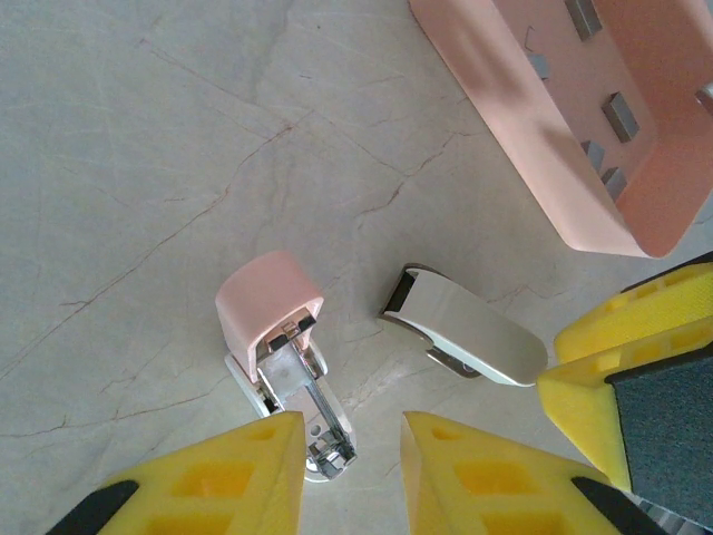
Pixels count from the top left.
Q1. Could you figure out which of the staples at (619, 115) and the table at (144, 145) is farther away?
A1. It's the staples.

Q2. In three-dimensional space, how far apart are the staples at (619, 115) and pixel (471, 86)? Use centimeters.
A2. About 11.0cm apart.

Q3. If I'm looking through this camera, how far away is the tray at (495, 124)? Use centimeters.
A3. The tray at (495, 124) sits about 21.0cm away.

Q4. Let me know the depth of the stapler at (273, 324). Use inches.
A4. It's 3.8in away.

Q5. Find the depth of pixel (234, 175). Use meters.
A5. Pixel (234, 175) sits about 0.164m away.

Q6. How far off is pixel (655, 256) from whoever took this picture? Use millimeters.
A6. Its depth is about 201mm.

